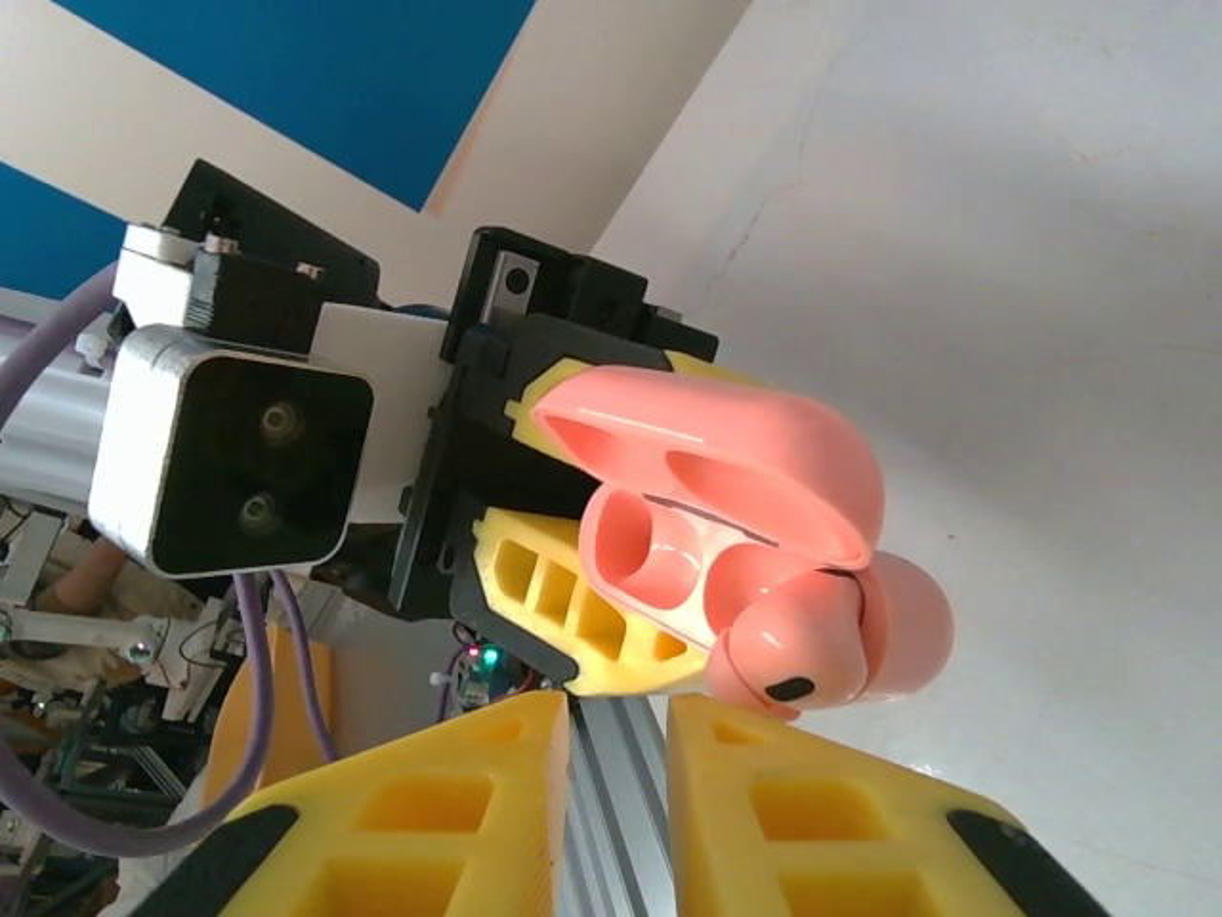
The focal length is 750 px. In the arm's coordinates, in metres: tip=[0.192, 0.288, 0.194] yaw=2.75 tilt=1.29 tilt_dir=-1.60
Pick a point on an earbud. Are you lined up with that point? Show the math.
Earbud: at (812, 646)
Where the gripper would land if lowered straight down: (1189, 878)
Error right in the picture ≈ 0.022 m, after correcting for the viewing angle (in raw pixels, the point is left of the landing spot)
Error up in the picture ≈ 0.006 m
Picture right, in the arm's axes = (cos(yaw), sin(yaw)) = (cos(2.75), sin(2.75)) = (-0.924, 0.382)
Picture up, in the arm's axes = (-sin(yaw), cos(yaw)) = (-0.382, -0.924)
Move = error right × picture right + error up × picture up = 0.022 × (-0.924, 0.382) + 0.006 × (-0.382, -0.924) = (-0.023, 0.003) m
New position = tip + move = (0.192, 0.288) + (-0.023, 0.003) = (0.169, 0.291) m
Distance to move = √((-0.023)² + 0.003²) = 0.023 m
Lined up (within 0.02 m)? 0.023 ≥ 0.02, so no
